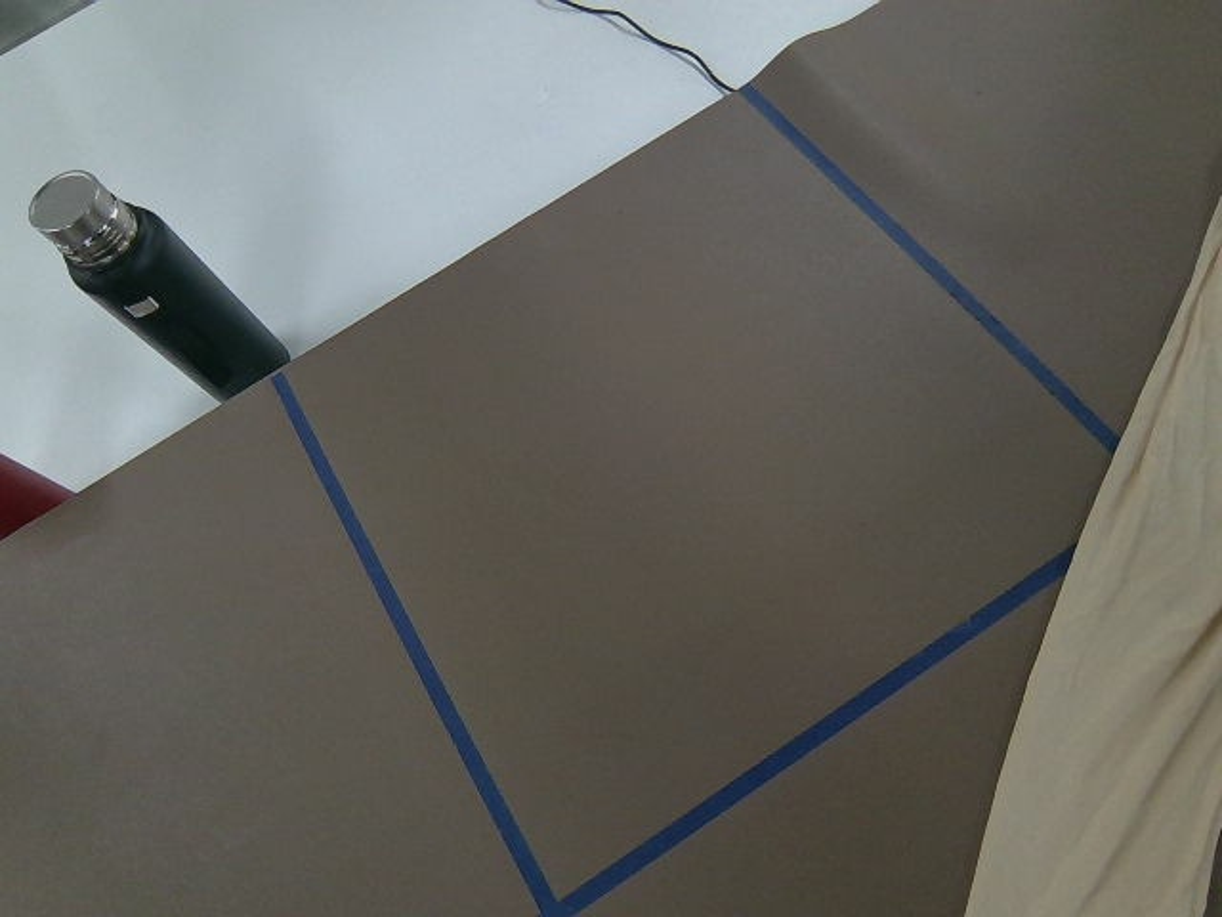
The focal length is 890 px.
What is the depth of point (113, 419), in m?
0.77
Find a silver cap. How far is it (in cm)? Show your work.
Position in the image: (81, 214)
Endpoints: (44, 183), (121, 252)
Apparent size = sqrt((121 - 44)^2 + (252 - 183)^2) = 103 px
Real size ≈ 6.5 cm
Depth = focal length * real size / apparent size = 890 * 6.5 / 103 = 56.2 cm
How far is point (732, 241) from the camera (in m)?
0.61
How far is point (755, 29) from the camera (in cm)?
82.6
